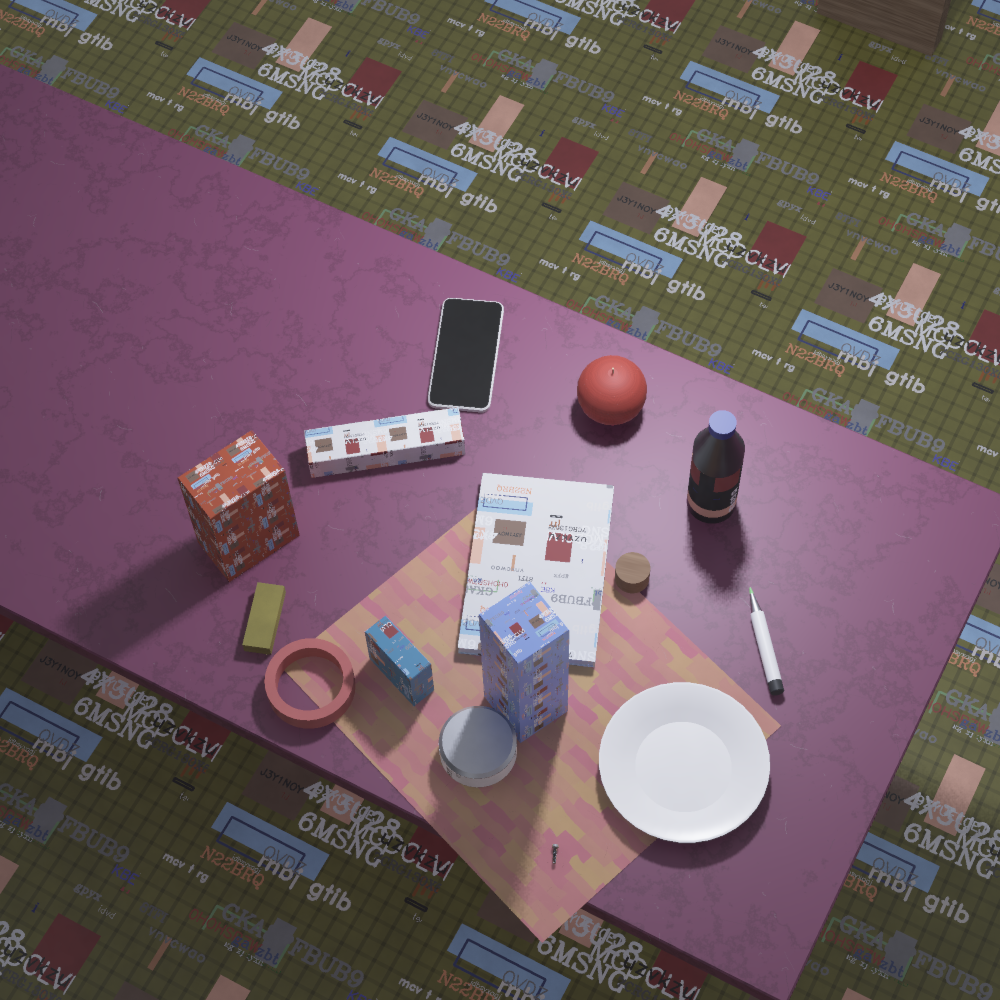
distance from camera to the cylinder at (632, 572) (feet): 7.7
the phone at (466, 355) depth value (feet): 8.3
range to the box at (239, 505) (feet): 7.5
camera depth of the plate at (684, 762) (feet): 7.5
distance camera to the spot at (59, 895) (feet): 9.6
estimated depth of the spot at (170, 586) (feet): 7.9
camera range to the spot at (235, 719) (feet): 7.6
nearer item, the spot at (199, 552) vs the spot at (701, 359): spot at (199, 552)
